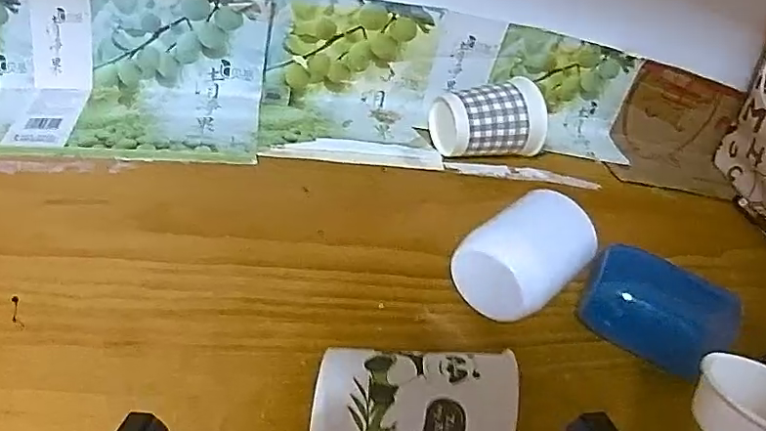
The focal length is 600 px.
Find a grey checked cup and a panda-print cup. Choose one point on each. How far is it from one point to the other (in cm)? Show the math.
Grey checked cup: at (489, 114), depth: about 46.7 cm
Panda-print cup: at (417, 424), depth: about 23.7 cm
Difference in the image plane: about 20.1 cm
Depth difference = 46.7 - 23.7 = 23.0 cm
Straight-line distance = sqrt(difference in the image plane^2 + depth difference^2) = sqrt(20.1^2 + 23.0^2) = 30.5 cm
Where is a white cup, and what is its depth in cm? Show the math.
Location: (521, 256)
Edge pixels: (493, 217), (556, 295)
Span in pixels = sqrt((556 - 493)^2 + (295 - 217)^2) = 100 px
True span: about 6.1 cm
Depth = focal length * true span / span in pixels = 600 * 6.1 / 100 = 36.6 cm
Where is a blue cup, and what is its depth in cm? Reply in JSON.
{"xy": [658, 308], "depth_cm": 33.3}
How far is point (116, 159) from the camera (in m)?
0.41
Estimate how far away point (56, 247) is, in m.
0.34
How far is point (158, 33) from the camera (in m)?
0.46
